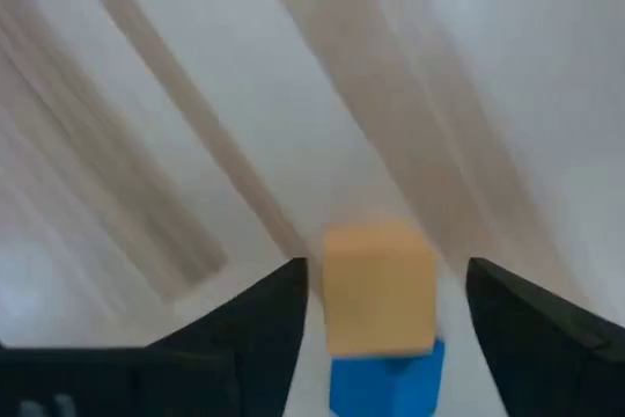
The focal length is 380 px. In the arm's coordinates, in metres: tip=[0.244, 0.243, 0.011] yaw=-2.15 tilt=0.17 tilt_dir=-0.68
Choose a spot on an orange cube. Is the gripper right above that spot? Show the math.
Orange cube: at (376, 287)
Going straight down, the gripper lands at: (387, 274)
Error right in the image ≈ -0.004 m
Error up in the image ≈ 0.001 m
Image right, in the arm's axes = (cos(yaw), sin(yaw)) = (cos(-2.15), sin(-2.15)) = (-0.547, -0.837)
Image up, in the arm's axes = (-sin(yaw), cos(yaw)) = (0.837, -0.547)
Move = error right × image right + error up × image up = -0.004 × (-0.547, -0.837) + 0.001 × (0.837, -0.547) = (0.003, 0.003) m
Target = tip + move = (0.244, 0.243) + (0.003, 0.003) = (0.247, 0.246) m
Length of the move = √(0.003² + 0.003²) = 0.004 m
Lined up (within 0.02 m)? 0.004 < 0.02, so yes
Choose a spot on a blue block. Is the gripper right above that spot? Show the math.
Blue block: at (385, 380)
Going straight down, the gripper lands at: (387, 274)
Error right in the image ≈ 0.001 m
Error up in the image ≈ -0.036 m
Image right, in the arm's axes = (cos(yaw), sin(yaw)) = (cos(-2.15), sin(-2.15)) = (-0.547, -0.837)
Image up, in the arm's axes = (-sin(yaw), cos(yaw)) = (0.837, -0.547)
Move = error right × image right + error up × image up = 0.001 × (-0.547, -0.837) + (-0.036) × (0.837, -0.547) = (-0.031, 0.019) m
Target = tip + move = (0.244, 0.243) + (-0.031, 0.019) = (0.213, 0.262) m
Length of the move = √((-0.031)² + 0.019²) = 0.036 m
Lined up (within 0.02 m)? 0.036 ≥ 0.02, so no
